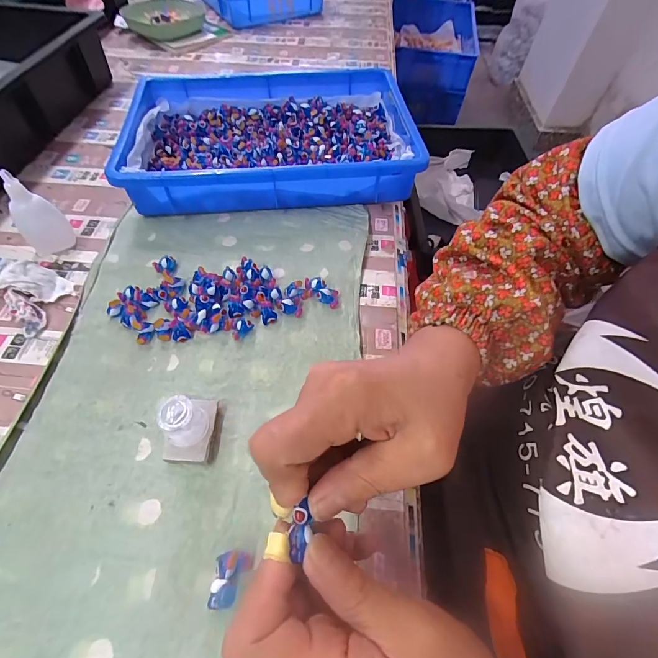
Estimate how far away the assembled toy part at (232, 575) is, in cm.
24.1
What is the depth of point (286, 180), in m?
0.452
